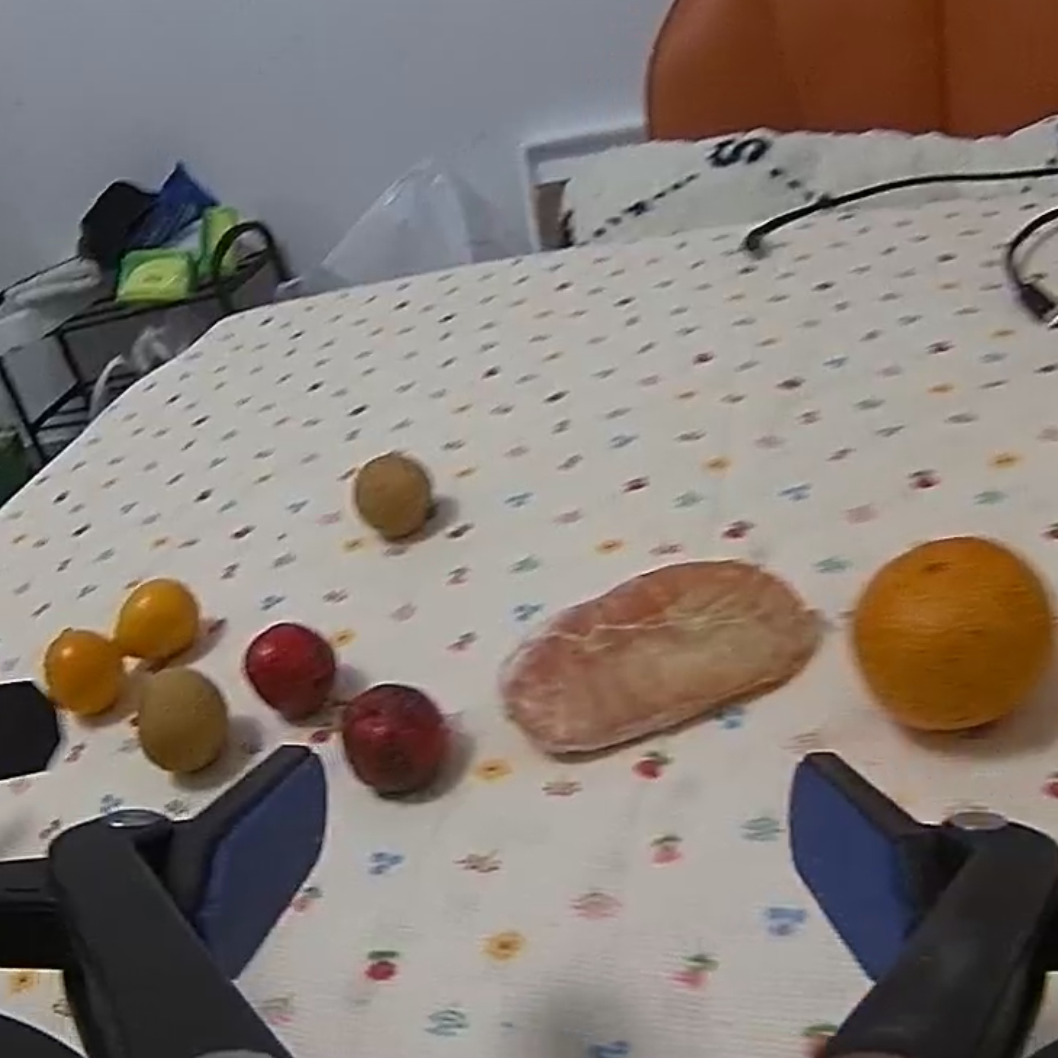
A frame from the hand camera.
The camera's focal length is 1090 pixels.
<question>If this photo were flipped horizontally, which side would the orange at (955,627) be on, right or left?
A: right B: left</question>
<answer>B</answer>
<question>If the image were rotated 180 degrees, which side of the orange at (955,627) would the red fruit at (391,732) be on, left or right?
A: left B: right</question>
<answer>B</answer>
